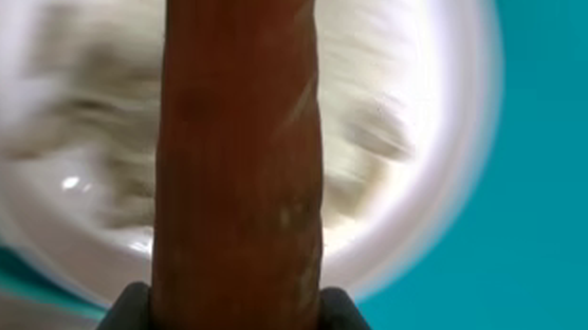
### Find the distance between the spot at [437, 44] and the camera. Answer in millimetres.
207 millimetres

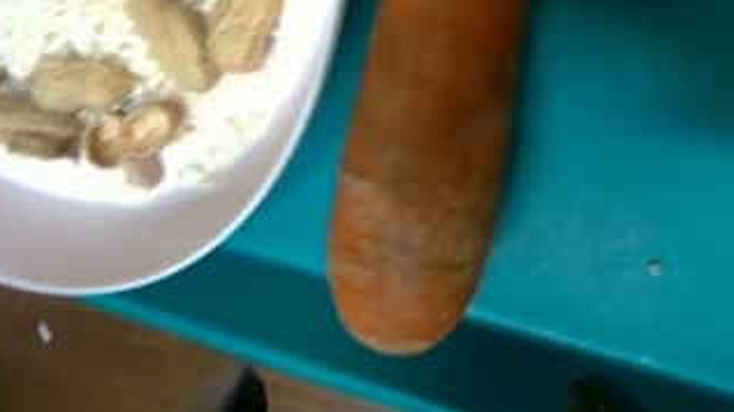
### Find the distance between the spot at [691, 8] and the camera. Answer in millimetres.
116 millimetres

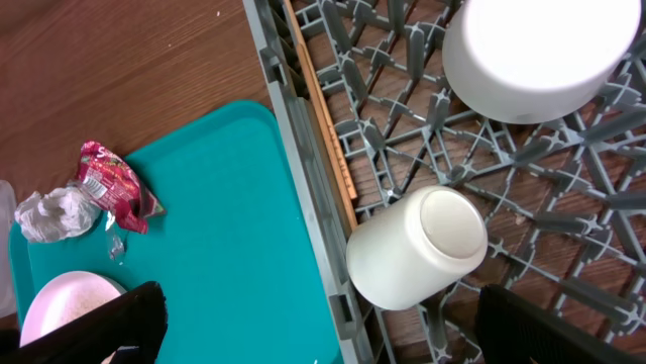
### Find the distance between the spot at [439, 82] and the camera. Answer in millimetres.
294 millimetres

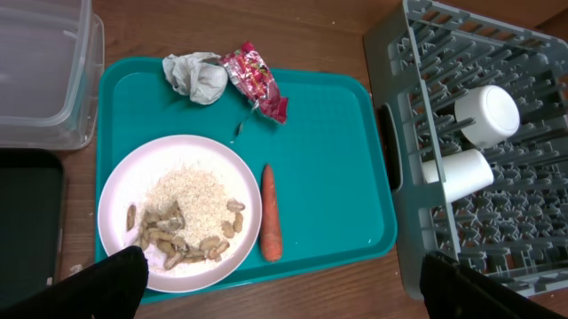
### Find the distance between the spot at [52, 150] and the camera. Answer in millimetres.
329 millimetres

